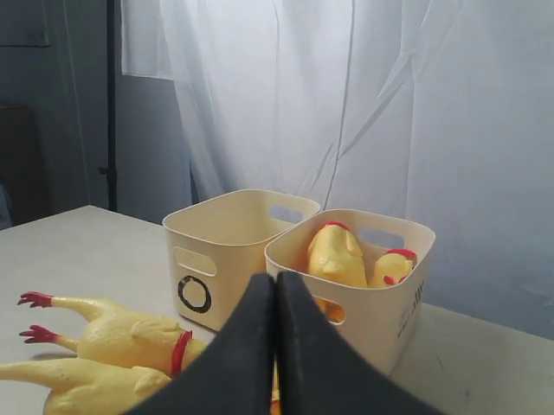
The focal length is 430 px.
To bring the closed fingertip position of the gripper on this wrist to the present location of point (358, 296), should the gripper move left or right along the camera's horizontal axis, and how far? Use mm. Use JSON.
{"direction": "right", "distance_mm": 88}

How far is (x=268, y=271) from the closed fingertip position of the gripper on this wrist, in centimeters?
39.7

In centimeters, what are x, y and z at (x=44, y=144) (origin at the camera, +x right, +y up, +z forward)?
(-89.4, 17.1, 166.6)

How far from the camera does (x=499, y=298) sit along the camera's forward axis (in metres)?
0.757

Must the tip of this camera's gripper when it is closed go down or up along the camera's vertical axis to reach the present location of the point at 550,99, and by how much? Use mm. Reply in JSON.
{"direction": "up", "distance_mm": 164}

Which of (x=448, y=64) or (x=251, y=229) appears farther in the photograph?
(x=251, y=229)

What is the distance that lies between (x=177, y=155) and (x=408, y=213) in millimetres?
652

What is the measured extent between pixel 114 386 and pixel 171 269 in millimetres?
219

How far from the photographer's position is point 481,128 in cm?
69.6

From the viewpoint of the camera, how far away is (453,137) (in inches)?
28.55

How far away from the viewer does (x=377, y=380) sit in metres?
0.067

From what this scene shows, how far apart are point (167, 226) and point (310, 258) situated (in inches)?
8.12

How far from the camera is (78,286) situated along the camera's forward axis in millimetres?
736

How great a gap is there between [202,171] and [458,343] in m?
0.739

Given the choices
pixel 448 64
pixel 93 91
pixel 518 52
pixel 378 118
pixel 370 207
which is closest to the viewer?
pixel 518 52

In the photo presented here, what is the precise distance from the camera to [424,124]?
744 millimetres

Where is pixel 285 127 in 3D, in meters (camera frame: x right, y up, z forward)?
(0.021, 0.132, 0.916)

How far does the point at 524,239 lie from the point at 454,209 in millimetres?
115

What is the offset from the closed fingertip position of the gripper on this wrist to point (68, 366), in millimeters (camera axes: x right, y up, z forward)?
(-198, -139, 294)

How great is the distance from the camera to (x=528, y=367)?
0.547 m

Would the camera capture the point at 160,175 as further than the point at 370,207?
Yes

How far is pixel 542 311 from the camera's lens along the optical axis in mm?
722

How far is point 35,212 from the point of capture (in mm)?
1920

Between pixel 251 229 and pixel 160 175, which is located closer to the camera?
pixel 251 229

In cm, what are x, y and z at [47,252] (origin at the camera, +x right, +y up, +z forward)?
(-45.9, -12.9, 86.4)

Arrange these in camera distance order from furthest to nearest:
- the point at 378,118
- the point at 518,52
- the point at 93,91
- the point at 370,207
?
the point at 93,91, the point at 370,207, the point at 378,118, the point at 518,52

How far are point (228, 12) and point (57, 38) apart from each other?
2.672 ft
